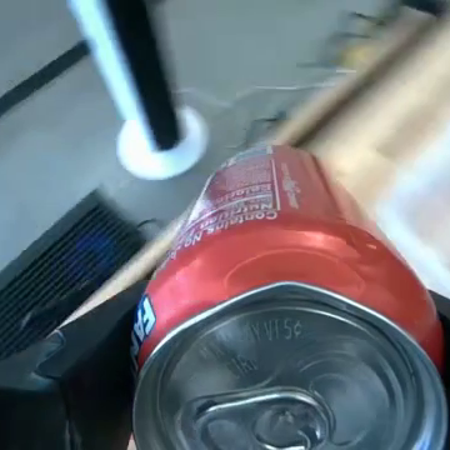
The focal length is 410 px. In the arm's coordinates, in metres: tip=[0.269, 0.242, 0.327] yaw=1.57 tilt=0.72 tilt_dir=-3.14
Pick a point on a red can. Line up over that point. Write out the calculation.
Red can: at (288, 288)
Spot straight below the gripper: (277, 299)
Gap right in the image ≈ -0.001 m
Gap up in the image ≈ -0.007 m (measured in the arm's xy plane; from this camera angle, the point appears above the landing spot)
Image right, in the arm's axes = (cos(yaw), sin(yaw)) = (cos(1.57), sin(1.57)) = (0.001, 1.000)
Image up, in the arm's axes = (-sin(yaw), cos(yaw)) = (-1.000, 0.001)
Move = gap right · image right + gap up · image up = -0.001 · (0.001, 1.000) + (-0.007) · (-1.000, 0.001) = (0.007, -0.001) m
Goal = tip + move = (0.269, 0.242) + (0.007, -0.001) = (0.276, 0.241) m
Length of the move = √(0.007² + (-0.001)²) = 0.007 m
Lined up to begin with (within 0.02 m)? 0.007 < 0.02, so yes
